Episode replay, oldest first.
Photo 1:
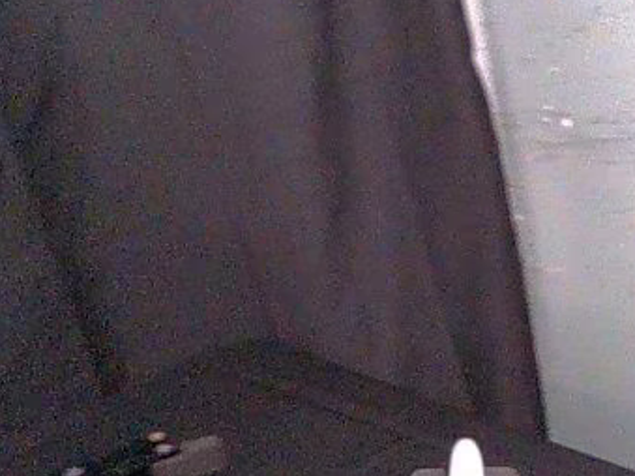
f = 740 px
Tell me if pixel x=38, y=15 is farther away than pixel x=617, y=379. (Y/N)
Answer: N
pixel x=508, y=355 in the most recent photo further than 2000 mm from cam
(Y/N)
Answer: N
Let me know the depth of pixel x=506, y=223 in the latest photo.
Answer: 853 mm or so.
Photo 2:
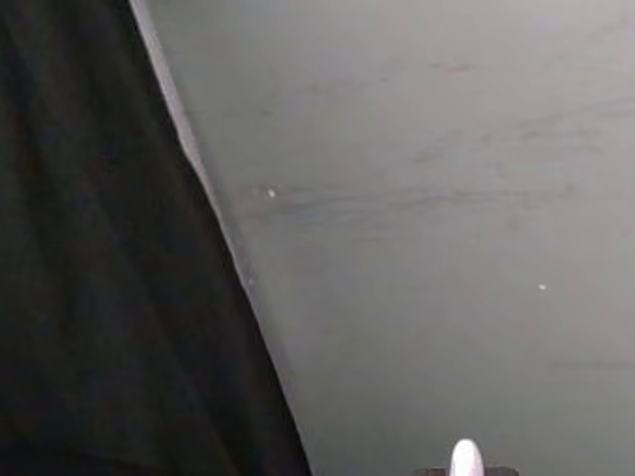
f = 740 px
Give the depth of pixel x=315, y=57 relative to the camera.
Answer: 801 mm, roughly.
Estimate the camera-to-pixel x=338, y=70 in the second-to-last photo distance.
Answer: It's roughly 826 mm from the lens.
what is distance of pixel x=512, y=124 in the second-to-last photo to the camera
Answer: Close to 844 mm.
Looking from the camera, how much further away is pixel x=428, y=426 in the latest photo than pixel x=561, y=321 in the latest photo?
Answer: It's 171 mm farther away.
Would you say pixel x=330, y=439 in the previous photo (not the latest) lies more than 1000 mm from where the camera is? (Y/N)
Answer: N
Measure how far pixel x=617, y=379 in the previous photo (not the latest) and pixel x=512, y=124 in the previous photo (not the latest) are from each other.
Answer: Around 327 mm.
